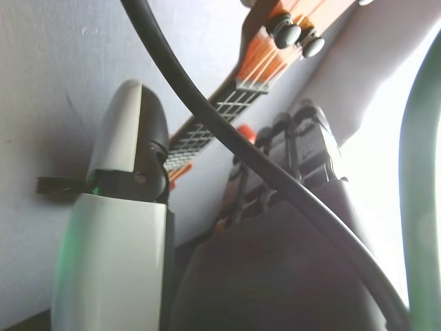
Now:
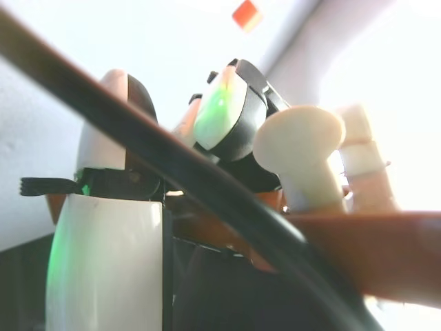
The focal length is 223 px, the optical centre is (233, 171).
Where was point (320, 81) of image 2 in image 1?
[355, 106]
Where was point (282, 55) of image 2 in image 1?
[307, 85]
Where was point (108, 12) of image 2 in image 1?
[137, 44]
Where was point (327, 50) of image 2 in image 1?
[360, 73]
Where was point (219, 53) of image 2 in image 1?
hidden
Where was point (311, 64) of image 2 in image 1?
[343, 90]
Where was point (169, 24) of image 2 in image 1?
[200, 57]
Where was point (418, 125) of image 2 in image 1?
out of view
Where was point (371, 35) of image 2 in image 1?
[411, 51]
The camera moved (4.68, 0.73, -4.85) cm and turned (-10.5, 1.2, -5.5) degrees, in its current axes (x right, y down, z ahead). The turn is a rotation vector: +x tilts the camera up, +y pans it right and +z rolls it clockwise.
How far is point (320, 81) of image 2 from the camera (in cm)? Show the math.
Match in image 1: (355, 106)
Lens distortion: small
With the camera's turn undone = (355, 106) rotated by (10.5, -1.2, 5.5) degrees = (365, 73)
Disparity in x = 365 − 320 = 45 px
Pixels from centre = 365 − 233 = 132 px
Depth = (focal length × move right − pixels from centre × move ahead) / disparity = (223 × 4.68 − 132 × (-4.85)) / 45 = (1043.64 − (-640.2)) / 45 = 1683.84 / 45 = 37.4 cm
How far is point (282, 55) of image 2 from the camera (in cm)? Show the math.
Match in image 1: (307, 85)
Lens distortion: small
With the camera's turn undone = (307, 85) rotated by (10.5, -1.2, 5.5) degrees = (319, 43)
Disparity in x = 319 − 282 = 37 px
Pixels from centre = 319 − 233 = 86 px
Depth = (focal length × move right − pixels from centre × move ahead) / disparity = (223 × 4.68 − 86 × (-4.85)) / 37 = (1043.64 − (-417.1)) / 37 = 1460.74 / 37 = 39.5 cm
